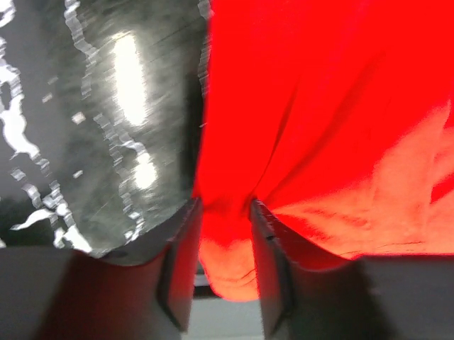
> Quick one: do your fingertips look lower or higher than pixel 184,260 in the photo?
The fingertips are higher in the photo.
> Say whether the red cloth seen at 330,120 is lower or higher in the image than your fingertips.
The red cloth seen at 330,120 is higher in the image.
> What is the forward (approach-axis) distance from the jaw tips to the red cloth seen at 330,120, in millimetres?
For the fingertips to be even with the red cloth seen at 330,120, the arm must advance 24 millimetres.
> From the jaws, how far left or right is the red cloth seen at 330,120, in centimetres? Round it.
Measured left/right from the fingertips, the red cloth seen at 330,120 sits 5 centimetres to the right.
